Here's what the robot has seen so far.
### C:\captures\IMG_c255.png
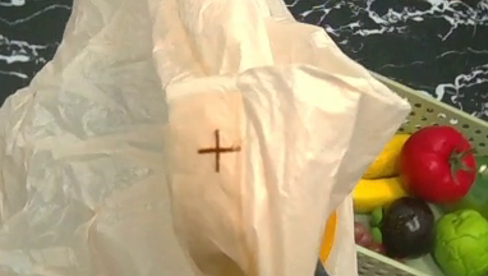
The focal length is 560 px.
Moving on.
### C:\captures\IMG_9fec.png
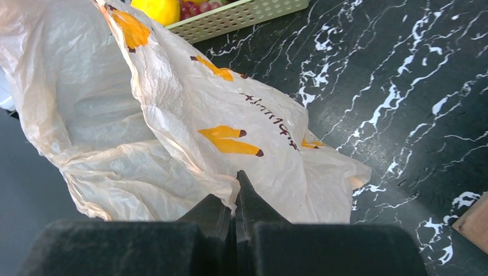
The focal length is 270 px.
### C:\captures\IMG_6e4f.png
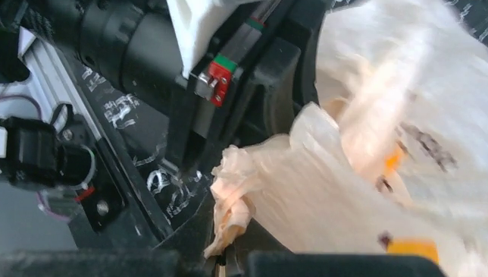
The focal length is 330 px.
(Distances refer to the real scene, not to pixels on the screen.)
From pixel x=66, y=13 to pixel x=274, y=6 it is 9.4 centimetres.
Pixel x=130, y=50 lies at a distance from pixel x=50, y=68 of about 55.4 centimetres.
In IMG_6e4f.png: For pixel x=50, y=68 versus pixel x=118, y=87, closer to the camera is pixel x=118, y=87.
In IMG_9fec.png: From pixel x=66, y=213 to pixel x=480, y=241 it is 70.0 centimetres.
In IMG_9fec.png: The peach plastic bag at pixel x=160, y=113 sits 11.1 centimetres from the camera.
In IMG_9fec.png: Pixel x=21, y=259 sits 58.1 centimetres from the camera.
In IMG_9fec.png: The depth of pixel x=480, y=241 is 33.1 centimetres.
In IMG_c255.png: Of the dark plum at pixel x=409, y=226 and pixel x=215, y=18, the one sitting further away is the dark plum at pixel x=409, y=226.
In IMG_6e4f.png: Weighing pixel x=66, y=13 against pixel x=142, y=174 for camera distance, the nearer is pixel x=66, y=13.
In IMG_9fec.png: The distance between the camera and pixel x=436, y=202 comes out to 35.8 centimetres.
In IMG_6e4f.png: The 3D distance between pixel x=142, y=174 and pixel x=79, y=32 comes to 32.2 centimetres.
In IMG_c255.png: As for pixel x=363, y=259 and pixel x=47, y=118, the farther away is pixel x=363, y=259.
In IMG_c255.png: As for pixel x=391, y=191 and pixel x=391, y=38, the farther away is pixel x=391, y=38.
